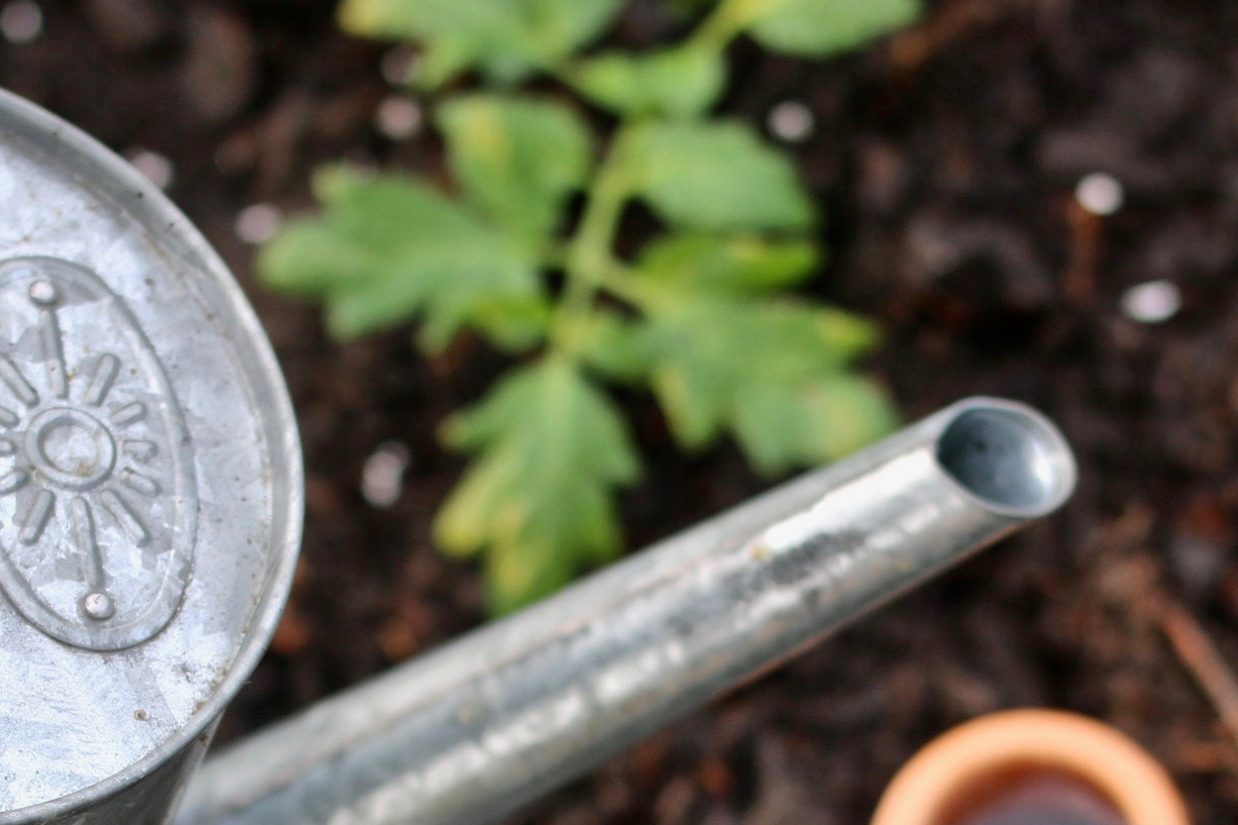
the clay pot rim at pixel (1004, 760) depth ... 62.2 cm
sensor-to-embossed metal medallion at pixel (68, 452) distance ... 42.8 cm
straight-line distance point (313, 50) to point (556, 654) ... 31.1 cm
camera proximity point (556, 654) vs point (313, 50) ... point (556, 654)
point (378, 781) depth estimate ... 49.3 cm
